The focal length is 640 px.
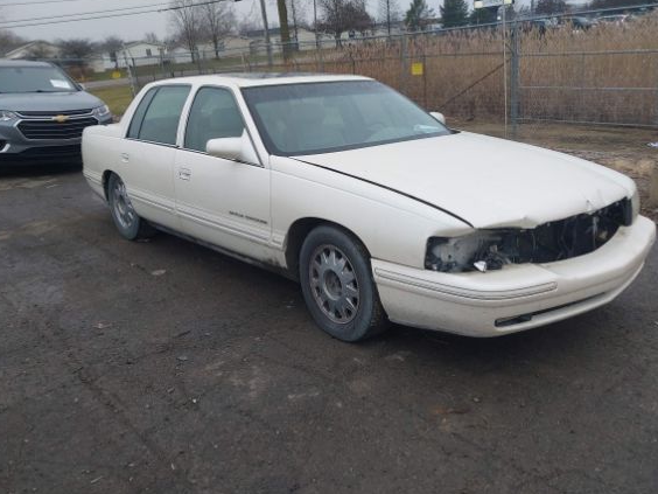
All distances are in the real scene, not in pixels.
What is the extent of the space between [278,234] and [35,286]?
2.37 meters

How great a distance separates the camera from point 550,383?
10.7 ft

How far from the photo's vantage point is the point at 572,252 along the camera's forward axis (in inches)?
132

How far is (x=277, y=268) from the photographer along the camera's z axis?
422cm

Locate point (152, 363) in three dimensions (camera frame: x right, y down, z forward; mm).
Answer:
(-1030, 680, 3729)

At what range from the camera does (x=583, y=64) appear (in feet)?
39.7

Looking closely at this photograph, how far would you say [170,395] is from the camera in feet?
11.0

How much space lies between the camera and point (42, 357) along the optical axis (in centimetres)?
388

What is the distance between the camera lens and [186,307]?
456 cm

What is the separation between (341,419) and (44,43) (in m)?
83.9

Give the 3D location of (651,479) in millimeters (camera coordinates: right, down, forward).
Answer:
(1286, 925, 2506)

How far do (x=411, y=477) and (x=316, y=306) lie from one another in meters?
1.52

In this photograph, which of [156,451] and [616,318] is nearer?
[156,451]

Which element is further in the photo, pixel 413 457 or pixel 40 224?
pixel 40 224

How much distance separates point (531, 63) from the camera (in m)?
13.0

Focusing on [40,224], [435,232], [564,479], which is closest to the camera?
[564,479]

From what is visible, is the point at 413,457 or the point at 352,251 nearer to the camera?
the point at 413,457

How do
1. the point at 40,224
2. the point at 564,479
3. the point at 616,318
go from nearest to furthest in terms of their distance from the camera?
the point at 564,479
the point at 616,318
the point at 40,224

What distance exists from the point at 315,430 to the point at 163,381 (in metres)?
1.01

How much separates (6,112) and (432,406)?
8962mm

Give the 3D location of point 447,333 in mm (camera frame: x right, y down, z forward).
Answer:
(668, 487, 3569)

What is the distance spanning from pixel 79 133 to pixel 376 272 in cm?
835

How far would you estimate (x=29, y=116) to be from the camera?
975 centimetres
